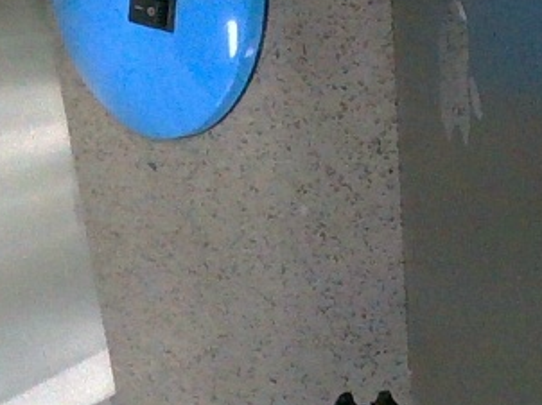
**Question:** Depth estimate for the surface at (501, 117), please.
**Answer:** 235 millimeters

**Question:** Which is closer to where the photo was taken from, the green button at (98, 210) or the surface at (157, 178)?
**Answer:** I don't see any green button in this image.

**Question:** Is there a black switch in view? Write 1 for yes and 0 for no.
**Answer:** 1

